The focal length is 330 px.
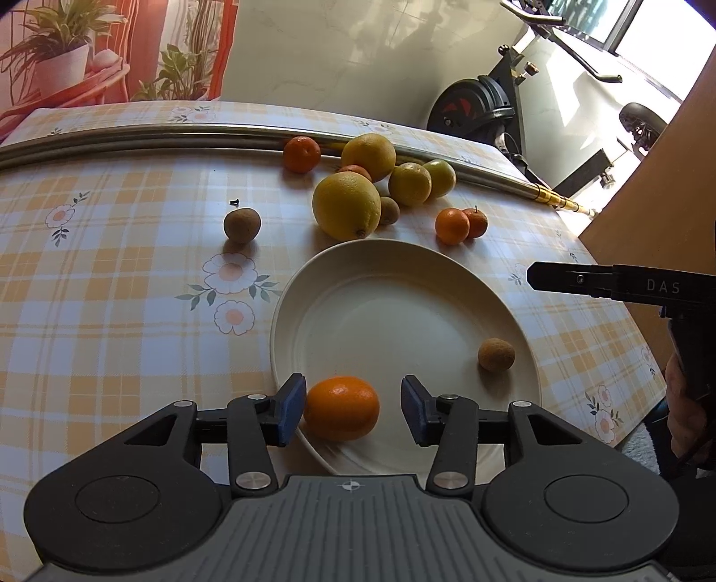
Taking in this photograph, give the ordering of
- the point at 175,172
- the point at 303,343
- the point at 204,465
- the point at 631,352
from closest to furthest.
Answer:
the point at 204,465
the point at 303,343
the point at 175,172
the point at 631,352

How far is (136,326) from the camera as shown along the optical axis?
0.18 m

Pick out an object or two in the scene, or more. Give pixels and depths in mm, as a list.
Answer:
- cream plate [448, 273]: 270 mm
- mandarin [341, 407]: 148 mm

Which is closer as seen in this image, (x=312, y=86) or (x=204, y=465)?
(x=204, y=465)

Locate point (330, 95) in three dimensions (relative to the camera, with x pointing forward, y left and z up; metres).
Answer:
(1.283, 0.095, 0.920)

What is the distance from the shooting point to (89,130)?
0.778 feet

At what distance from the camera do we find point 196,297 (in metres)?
0.21

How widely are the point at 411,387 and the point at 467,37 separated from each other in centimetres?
170.7

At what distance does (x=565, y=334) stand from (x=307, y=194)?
0.31m

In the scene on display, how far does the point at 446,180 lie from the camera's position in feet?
1.15

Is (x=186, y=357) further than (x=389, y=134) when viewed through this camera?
No

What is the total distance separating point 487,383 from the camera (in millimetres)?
234

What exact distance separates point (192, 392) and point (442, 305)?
198mm

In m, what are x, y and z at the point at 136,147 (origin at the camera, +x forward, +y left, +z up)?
(0.268, 0.223, 0.162)

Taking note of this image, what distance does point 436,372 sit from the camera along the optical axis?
0.23 meters

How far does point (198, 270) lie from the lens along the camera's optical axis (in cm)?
22.0

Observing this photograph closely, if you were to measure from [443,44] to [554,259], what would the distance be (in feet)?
4.47

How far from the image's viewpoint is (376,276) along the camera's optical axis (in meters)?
0.26
